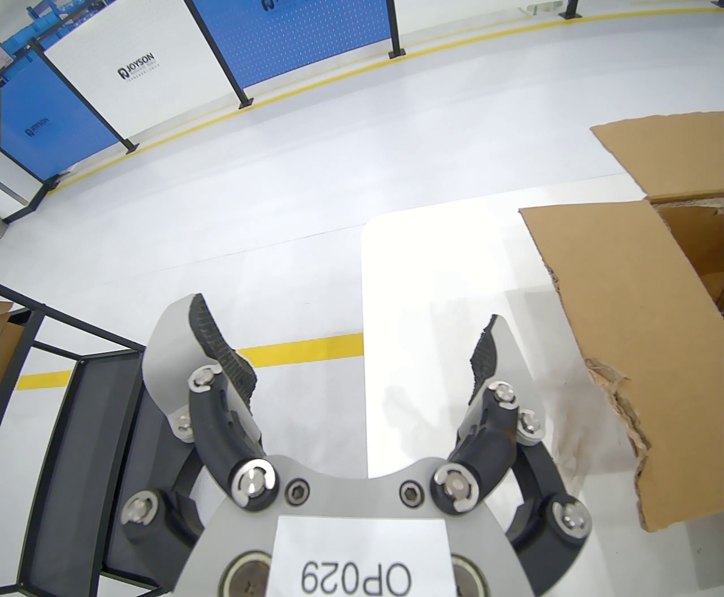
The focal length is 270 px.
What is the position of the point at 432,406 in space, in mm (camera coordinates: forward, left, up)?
(329, -100, -123)

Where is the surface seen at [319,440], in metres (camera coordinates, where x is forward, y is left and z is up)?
(0.964, 0.115, -0.486)

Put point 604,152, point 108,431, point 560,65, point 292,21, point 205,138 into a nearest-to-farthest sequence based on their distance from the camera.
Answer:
point 108,431 → point 604,152 → point 560,65 → point 292,21 → point 205,138

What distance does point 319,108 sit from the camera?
2001 millimetres

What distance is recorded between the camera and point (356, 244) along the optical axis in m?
1.322

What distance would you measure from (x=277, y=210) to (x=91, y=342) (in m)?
1.286

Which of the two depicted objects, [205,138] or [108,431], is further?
[205,138]

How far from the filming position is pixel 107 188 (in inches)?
90.02

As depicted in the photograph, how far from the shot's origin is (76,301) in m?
1.651

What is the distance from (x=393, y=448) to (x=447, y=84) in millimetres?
2298

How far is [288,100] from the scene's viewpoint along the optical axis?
7.164 feet

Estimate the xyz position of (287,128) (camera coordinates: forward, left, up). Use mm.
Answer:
(1967, 474, 1314)

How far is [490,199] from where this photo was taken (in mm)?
456

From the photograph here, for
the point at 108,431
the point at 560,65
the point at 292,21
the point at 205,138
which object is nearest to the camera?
the point at 108,431

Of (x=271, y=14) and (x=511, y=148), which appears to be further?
(x=271, y=14)

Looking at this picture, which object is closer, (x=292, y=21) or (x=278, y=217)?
(x=278, y=217)

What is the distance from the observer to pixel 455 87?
68.13 inches

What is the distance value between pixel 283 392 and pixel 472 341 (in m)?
0.895

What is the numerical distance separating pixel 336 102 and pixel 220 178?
1034 millimetres

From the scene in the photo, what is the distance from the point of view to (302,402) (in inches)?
41.01

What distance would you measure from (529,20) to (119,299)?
144.24 inches

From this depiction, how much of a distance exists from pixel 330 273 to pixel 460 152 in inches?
38.85

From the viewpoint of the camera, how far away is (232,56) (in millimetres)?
2051
